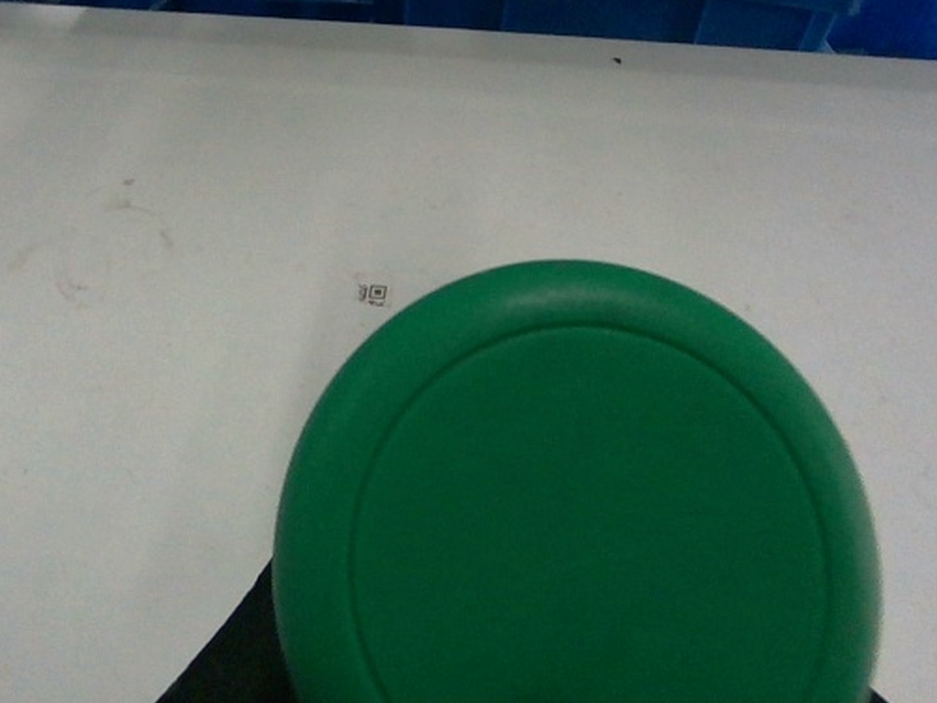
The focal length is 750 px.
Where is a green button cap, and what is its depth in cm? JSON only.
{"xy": [575, 503], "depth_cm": 6.7}
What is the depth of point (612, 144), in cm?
43.5
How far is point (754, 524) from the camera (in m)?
0.07
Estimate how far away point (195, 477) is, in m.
0.30
